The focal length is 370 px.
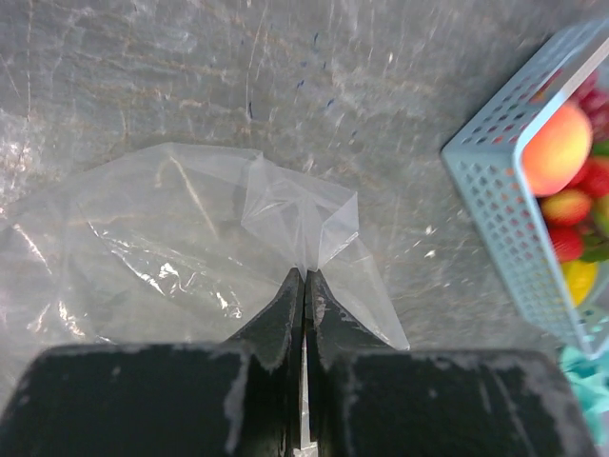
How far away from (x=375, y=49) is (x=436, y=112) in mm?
82

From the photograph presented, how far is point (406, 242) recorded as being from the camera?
347 mm

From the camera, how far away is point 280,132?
27.0 centimetres

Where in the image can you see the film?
(300, 224)

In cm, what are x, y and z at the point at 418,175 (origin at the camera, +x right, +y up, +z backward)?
(9.8, 4.7, -33.6)

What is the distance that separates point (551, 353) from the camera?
0.515 m

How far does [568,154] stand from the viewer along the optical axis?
0.288 metres

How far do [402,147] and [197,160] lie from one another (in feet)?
0.566

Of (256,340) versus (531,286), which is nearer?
(256,340)

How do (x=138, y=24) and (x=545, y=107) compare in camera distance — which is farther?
(x=545, y=107)

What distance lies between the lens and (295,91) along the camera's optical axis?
10.56 inches

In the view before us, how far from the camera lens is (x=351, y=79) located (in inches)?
11.25

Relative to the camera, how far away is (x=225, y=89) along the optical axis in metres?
0.247

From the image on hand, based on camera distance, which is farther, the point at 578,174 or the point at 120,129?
the point at 578,174

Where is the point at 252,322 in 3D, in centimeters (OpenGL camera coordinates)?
(-1.4, -2.4, -9.3)

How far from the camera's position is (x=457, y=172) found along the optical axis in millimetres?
339

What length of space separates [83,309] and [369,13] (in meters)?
0.292

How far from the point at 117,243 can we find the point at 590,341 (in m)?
0.477
